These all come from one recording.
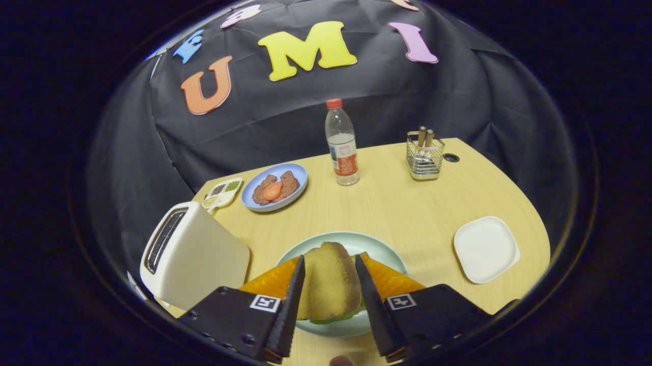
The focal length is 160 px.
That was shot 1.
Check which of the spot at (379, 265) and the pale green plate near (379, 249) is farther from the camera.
Between the spot at (379, 265) and the pale green plate near (379, 249), the more distant from the lens is the pale green plate near (379, 249).
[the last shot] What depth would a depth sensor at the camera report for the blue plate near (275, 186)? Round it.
As far as I can tell, the blue plate near (275, 186) is 44 centimeters from the camera.
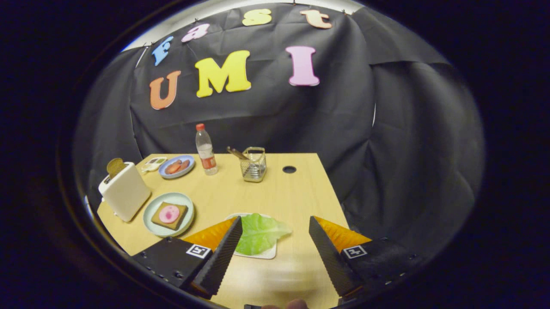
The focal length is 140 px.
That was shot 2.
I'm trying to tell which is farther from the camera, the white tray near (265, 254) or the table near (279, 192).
Out of the white tray near (265, 254) and the table near (279, 192), the one further from the camera is the table.
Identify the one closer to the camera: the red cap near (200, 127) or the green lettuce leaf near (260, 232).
Between the red cap near (200, 127) and the green lettuce leaf near (260, 232), the one that comes first in depth is the green lettuce leaf.
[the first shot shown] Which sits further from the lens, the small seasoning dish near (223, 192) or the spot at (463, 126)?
Between the spot at (463, 126) and the small seasoning dish near (223, 192), the more distant from the lens is the spot at (463, 126).
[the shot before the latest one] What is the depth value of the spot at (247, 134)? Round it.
The spot at (247, 134) is at a depth of 64 centimeters.
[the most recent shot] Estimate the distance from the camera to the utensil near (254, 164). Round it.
Seen from the camera, the utensil near (254, 164) lies at a depth of 48 centimeters.
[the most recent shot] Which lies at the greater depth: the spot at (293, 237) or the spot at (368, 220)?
Comparing the spot at (293, 237) with the spot at (368, 220), the object at greater depth is the spot at (368, 220).
